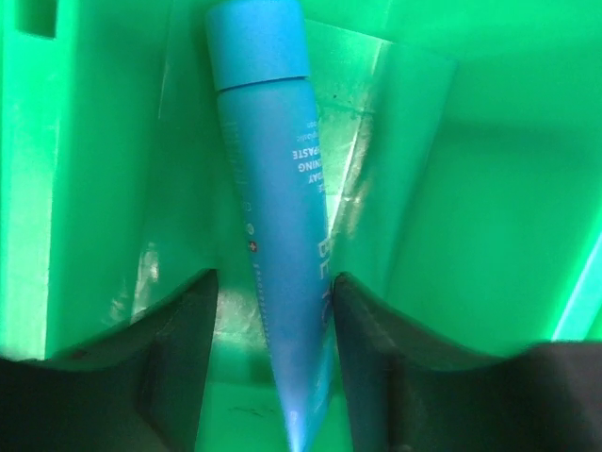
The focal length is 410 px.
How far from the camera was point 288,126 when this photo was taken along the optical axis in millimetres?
104

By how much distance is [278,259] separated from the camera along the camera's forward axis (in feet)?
0.370

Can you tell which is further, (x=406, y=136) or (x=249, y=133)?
(x=406, y=136)

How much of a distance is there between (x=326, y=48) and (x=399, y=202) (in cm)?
6.0

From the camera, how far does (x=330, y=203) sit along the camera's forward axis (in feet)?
0.481

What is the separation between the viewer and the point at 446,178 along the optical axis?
14.4 cm

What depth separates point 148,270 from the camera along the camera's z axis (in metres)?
0.146

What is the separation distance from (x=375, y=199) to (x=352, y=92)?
0.126 feet

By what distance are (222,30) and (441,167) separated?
87mm

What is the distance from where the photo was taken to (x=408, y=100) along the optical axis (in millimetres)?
139

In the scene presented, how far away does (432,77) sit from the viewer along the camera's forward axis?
0.455 feet

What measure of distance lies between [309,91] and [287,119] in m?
0.010

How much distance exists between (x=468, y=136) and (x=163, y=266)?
0.116 meters

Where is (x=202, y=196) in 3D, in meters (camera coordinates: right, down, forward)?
(-0.035, -0.010, 0.142)

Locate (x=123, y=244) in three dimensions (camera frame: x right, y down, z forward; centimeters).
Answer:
(-5.9, 0.6, 13.3)

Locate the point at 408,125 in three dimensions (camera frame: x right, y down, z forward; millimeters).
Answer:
(37, -34, 143)

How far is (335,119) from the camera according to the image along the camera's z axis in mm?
137

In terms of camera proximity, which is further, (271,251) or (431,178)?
(431,178)

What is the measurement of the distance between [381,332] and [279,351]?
0.152ft

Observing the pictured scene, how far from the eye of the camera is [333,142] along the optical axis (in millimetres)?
139
